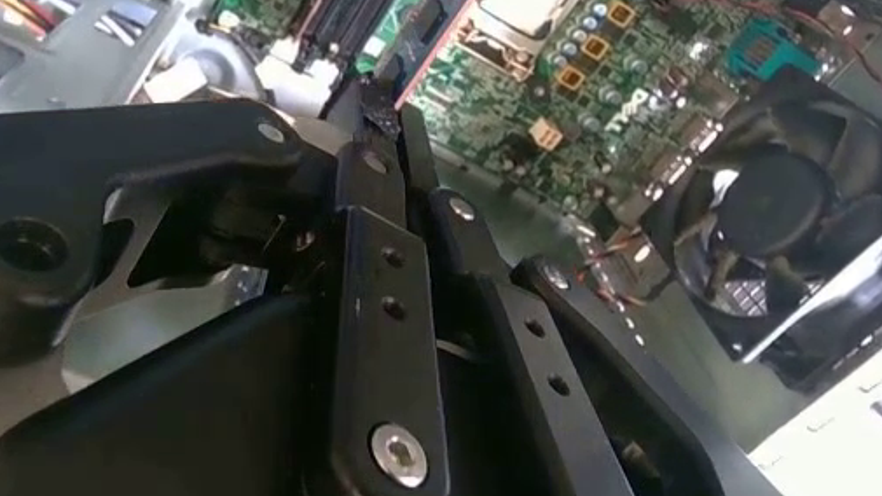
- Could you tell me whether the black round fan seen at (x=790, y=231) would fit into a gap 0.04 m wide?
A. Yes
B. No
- B. No
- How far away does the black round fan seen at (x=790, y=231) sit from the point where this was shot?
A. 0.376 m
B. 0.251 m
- B. 0.251 m
